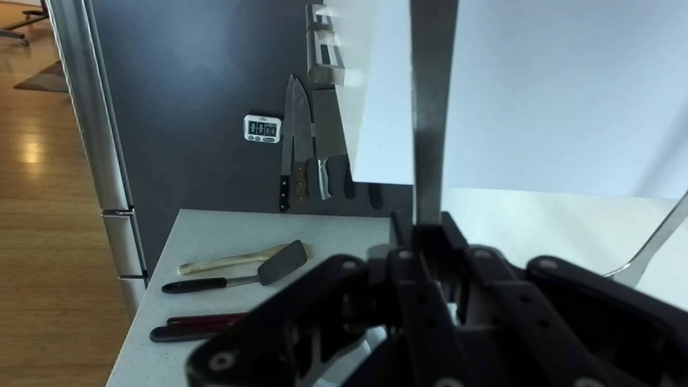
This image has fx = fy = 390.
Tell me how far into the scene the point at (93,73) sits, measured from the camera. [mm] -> 885 millimetres
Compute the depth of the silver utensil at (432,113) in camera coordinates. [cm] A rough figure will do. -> 12 centimetres
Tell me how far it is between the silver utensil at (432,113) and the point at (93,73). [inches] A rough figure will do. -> 39 inches
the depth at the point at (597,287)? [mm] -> 110 millimetres
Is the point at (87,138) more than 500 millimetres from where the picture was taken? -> yes
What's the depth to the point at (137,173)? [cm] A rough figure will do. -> 102 centimetres
